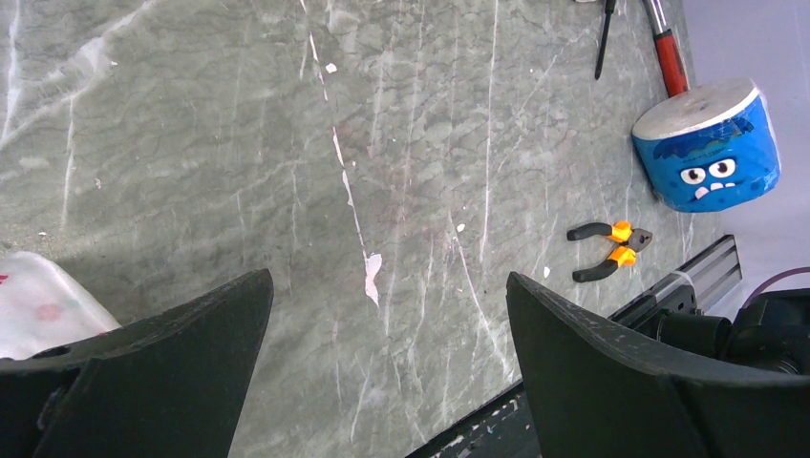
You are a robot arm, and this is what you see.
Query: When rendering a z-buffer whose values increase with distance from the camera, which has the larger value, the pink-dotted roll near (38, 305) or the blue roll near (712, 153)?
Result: the blue roll
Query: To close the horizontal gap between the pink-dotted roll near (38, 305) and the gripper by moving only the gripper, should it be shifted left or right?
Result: left
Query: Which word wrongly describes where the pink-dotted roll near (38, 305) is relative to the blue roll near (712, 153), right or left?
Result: right
